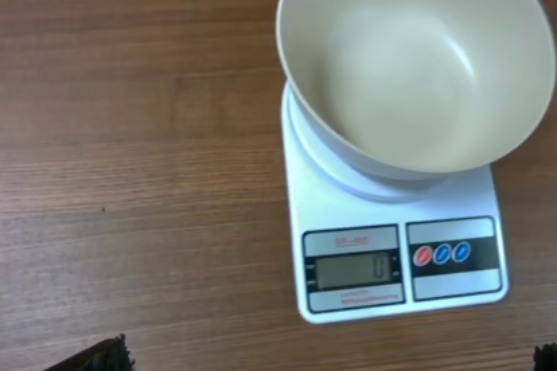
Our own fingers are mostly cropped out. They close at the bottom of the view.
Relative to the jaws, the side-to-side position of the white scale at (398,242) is four centimetres to the right.
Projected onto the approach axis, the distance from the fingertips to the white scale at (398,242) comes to nineteen centimetres.
